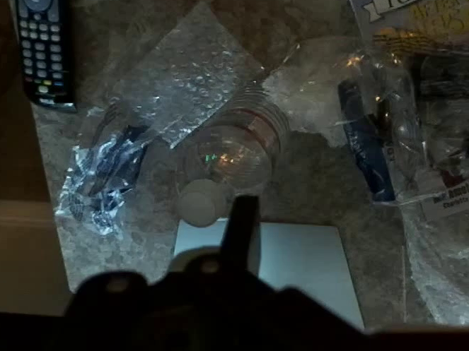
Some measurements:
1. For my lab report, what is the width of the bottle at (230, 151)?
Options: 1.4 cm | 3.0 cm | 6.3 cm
6.3 cm
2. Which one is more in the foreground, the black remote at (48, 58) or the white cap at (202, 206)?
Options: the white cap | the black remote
the white cap
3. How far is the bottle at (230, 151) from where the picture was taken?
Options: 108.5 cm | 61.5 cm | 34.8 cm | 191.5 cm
34.8 cm
